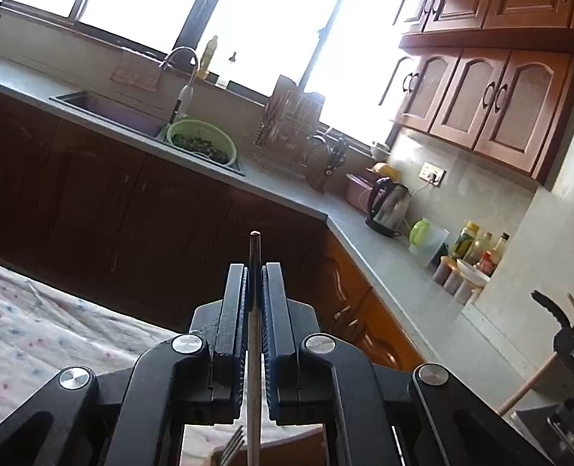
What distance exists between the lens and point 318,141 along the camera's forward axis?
1.68 metres

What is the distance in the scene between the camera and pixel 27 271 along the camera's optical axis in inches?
50.08

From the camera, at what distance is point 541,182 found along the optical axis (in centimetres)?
89.9

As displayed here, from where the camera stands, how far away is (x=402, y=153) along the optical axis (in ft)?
6.77

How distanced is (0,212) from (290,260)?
3.953 ft

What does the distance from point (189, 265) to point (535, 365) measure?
1.24 metres

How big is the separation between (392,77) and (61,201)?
5.645 feet

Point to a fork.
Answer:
(229,447)

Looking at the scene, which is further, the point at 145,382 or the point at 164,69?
the point at 164,69

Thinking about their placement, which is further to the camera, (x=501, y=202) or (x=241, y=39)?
(x=241, y=39)

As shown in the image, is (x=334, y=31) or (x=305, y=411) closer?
(x=305, y=411)

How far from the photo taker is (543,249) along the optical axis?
2.817ft

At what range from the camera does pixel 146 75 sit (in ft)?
5.10

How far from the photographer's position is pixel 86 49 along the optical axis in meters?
1.45

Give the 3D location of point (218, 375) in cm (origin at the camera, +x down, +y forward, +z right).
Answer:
(3.2, 7.6, -1.4)

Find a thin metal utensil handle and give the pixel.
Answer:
[253, 385]

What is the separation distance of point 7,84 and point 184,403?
1.48m

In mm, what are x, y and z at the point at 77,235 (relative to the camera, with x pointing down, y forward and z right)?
(33, 1256, -799)

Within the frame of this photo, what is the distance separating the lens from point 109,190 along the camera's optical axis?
3.974 feet
